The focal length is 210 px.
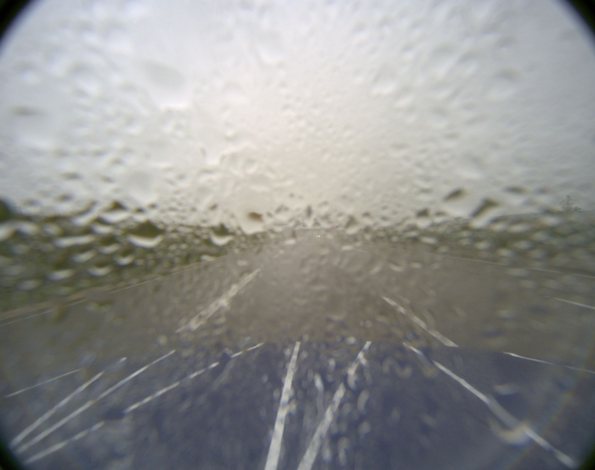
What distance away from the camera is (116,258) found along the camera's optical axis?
1217 cm

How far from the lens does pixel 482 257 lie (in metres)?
11.8

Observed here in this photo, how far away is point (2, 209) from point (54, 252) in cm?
382

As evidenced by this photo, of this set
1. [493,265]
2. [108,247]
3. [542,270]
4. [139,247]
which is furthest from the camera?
[139,247]

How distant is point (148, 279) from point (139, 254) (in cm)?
648

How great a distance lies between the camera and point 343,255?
1561cm

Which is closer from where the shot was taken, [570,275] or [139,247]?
[570,275]

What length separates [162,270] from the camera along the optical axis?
35.9ft

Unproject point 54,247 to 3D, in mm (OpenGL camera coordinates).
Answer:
(-11821, -477, -10104)

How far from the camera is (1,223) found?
375 inches

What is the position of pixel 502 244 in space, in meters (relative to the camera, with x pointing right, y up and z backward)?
(11.11, -0.38, -11.39)

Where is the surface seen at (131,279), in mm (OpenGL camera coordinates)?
(-7181, -1800, -8955)

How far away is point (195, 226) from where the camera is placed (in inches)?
1092

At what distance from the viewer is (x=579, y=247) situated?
802 cm

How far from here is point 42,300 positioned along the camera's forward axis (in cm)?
652

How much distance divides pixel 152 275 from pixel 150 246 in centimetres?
710

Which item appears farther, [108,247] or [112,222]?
[112,222]

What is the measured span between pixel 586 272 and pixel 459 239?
693cm

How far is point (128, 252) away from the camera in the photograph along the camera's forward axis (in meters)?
13.6

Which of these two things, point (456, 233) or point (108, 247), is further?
point (456, 233)

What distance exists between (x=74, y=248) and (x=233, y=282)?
9.57 metres

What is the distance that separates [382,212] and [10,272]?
13.4 m

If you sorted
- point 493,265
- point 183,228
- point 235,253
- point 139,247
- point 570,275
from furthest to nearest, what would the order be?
point 183,228 > point 235,253 > point 139,247 > point 493,265 > point 570,275
